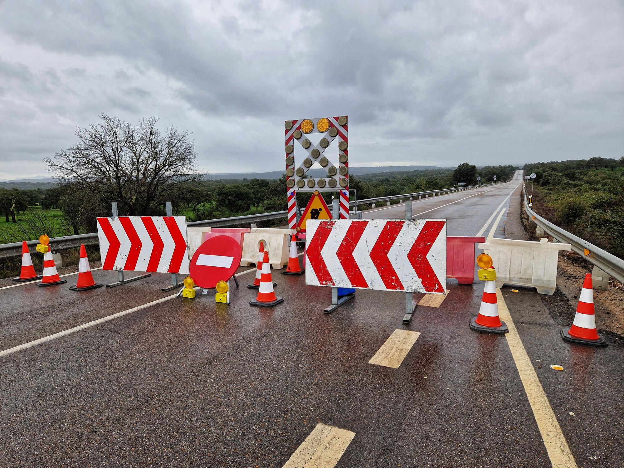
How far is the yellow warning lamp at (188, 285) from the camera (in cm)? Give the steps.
Endpoints: (188, 276), (188, 298)
Actual span ~ 38.1 cm
Span in the image = 298 - 276 = 22 px
Focal length ~ 370 px
Depth = focal length * actual span / span in the image = 370 * 38.1 / 22 = 640.8 cm
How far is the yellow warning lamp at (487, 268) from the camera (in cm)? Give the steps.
Endpoints: (484, 253), (488, 280)
Actual span ~ 36.5 cm
Span in the image = sqrt((488 - 484)**2 + (280 - 253)**2) = 27 px
Depth = focal length * actual span / span in the image = 370 * 36.5 / 27 = 500.2 cm
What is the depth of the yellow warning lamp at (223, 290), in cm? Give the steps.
Endpoints: (222, 280), (222, 303)
Actual span ~ 37.1 cm
Span in the image = 303 - 280 = 23 px
Depth = focal length * actual span / span in the image = 370 * 37.1 / 23 = 596.8 cm
